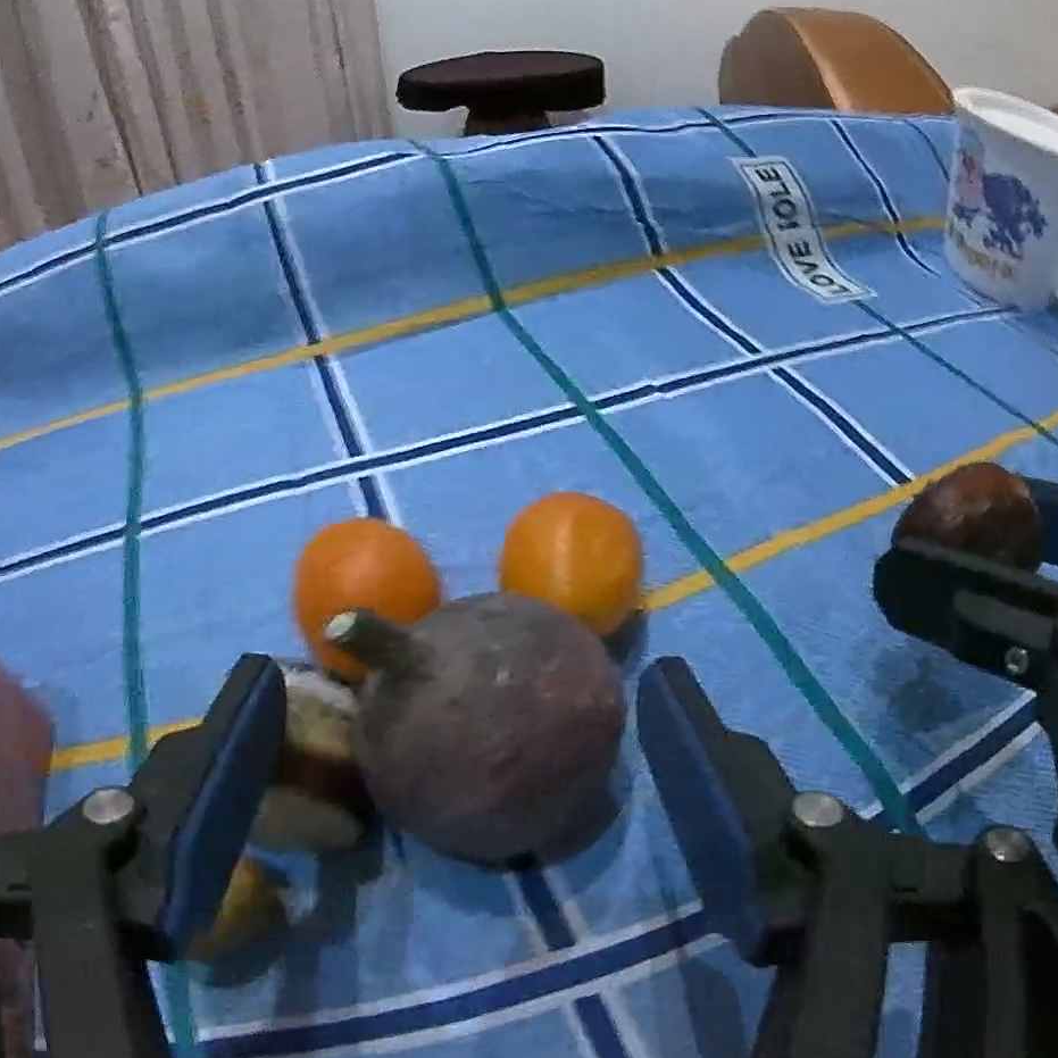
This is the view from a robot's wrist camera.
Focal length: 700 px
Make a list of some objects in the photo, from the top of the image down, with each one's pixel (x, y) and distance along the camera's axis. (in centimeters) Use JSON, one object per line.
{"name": "dark round stool", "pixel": [502, 92], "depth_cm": 173.7}
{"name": "orange fruit", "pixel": [579, 554], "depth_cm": 15.0}
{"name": "orange fruit", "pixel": [373, 565], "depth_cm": 15.6}
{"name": "purple round fruit", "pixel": [489, 727], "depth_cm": 10.6}
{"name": "small yellow fruit", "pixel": [251, 906], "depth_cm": 11.4}

